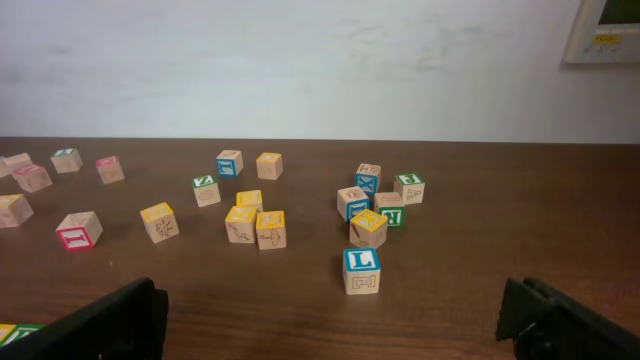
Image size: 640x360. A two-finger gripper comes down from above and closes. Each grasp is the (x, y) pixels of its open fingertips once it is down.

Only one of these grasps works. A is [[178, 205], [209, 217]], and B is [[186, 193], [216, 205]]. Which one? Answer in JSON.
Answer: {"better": "B", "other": "misses"}

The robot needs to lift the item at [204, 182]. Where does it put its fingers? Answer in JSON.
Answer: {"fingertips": [[188, 200], [225, 190]]}

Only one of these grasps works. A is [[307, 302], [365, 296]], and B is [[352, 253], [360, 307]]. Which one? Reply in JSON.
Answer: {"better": "B", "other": "finger_hits_object"}

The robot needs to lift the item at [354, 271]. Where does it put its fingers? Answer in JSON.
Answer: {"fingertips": [[332, 278], [386, 276]]}

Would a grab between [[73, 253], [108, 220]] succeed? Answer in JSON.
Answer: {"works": true}

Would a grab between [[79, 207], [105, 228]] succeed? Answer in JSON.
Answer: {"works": false, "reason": "slips"}

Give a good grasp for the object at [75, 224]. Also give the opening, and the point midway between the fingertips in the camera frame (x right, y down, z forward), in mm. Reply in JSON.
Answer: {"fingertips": [[55, 258], [107, 217]], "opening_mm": 75, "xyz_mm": [-276, 68, 380]}

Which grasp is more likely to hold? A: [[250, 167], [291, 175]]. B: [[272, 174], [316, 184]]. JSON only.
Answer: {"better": "A", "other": "finger_hits_object"}

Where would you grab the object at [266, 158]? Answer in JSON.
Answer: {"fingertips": [[251, 172], [289, 168]]}

